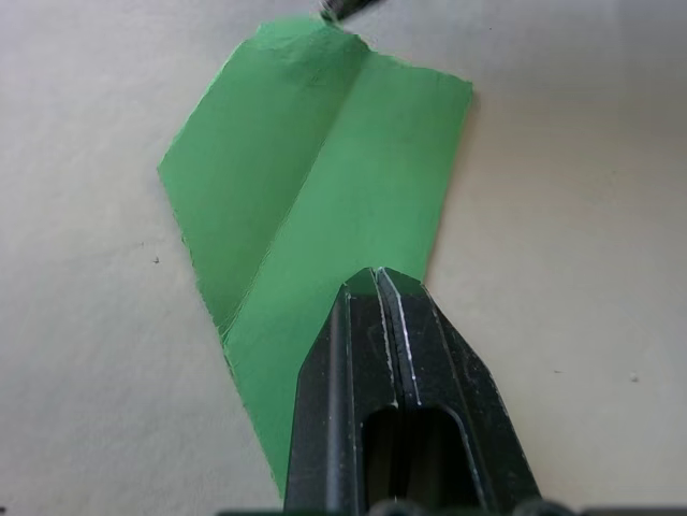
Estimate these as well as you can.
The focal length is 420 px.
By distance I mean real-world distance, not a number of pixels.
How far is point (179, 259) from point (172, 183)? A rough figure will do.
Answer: approximately 0.02 m
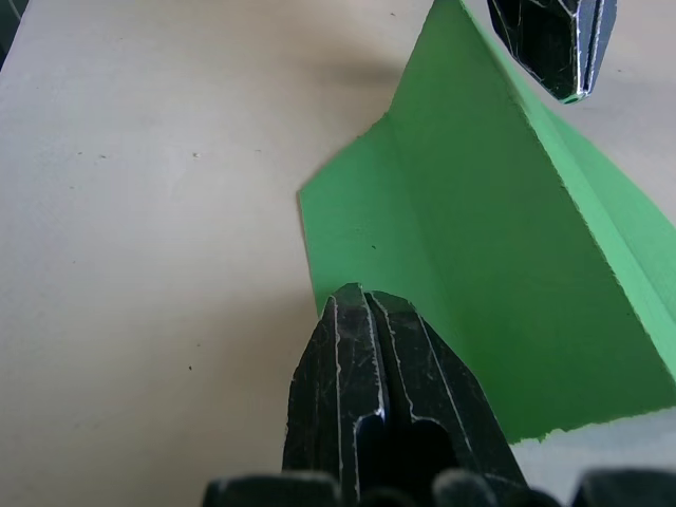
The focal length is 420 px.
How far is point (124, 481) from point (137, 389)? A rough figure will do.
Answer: approximately 0.02 m
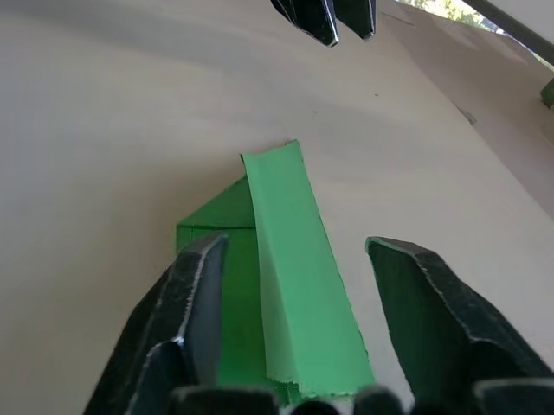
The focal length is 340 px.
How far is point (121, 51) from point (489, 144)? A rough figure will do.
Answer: approximately 0.30 m
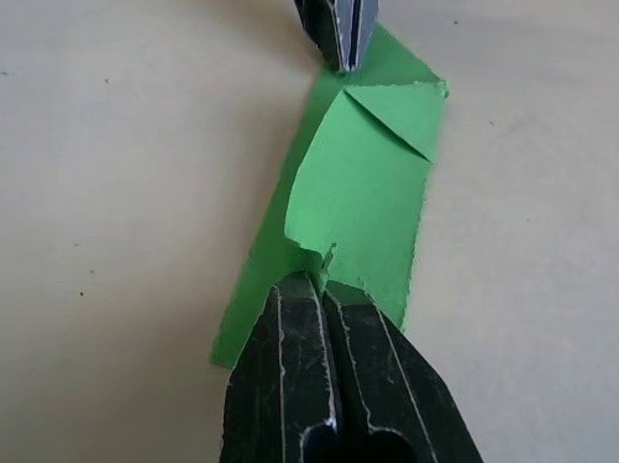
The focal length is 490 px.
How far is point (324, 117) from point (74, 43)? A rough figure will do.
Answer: approximately 0.08 m
